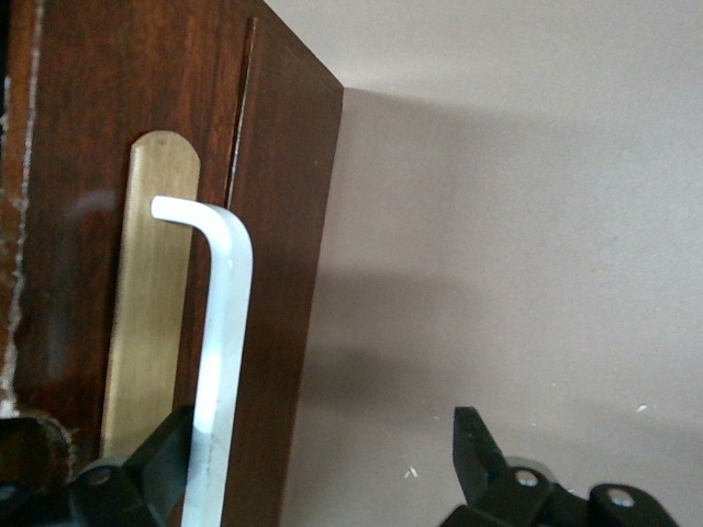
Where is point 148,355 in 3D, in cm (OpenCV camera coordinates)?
(-7.4, 3.1, 15.1)

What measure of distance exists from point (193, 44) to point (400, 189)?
0.146m

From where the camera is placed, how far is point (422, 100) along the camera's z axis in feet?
0.853

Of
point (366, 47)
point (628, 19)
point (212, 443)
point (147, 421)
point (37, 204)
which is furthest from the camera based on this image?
point (366, 47)

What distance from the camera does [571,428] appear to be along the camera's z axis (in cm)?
23.5

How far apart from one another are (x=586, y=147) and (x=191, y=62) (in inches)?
7.90

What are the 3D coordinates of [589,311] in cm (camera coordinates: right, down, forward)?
(12.8, 2.4, 23.1)

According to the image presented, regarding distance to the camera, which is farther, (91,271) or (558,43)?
(558,43)

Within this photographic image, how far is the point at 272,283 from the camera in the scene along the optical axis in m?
0.233

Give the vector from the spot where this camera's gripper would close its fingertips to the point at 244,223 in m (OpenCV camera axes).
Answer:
(-0.041, -0.083, 0.034)

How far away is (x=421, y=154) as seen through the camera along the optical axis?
261 mm

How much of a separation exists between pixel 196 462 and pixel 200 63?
5.54 inches

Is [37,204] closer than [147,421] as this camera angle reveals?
Yes

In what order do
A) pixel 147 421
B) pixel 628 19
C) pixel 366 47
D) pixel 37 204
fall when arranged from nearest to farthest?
1. pixel 37 204
2. pixel 147 421
3. pixel 628 19
4. pixel 366 47

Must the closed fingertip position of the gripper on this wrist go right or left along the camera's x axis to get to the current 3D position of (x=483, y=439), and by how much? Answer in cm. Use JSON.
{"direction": "right", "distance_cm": 4.8}

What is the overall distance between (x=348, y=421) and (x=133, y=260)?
0.618 ft

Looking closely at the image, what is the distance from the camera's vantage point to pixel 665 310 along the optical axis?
0.219m

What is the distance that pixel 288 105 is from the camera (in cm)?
21.7

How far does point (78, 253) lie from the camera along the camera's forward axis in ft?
0.404

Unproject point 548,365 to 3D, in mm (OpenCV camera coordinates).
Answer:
(109, 55, 239)

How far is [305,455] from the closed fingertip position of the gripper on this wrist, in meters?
0.146

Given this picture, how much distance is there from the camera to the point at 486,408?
25.1cm

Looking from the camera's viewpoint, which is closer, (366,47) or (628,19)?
(628,19)

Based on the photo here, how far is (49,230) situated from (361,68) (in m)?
0.215

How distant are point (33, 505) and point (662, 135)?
0.290 m

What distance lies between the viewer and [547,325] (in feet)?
0.783

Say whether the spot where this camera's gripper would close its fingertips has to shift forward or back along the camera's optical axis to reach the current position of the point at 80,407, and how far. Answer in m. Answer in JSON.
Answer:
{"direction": "back", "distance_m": 0.033}
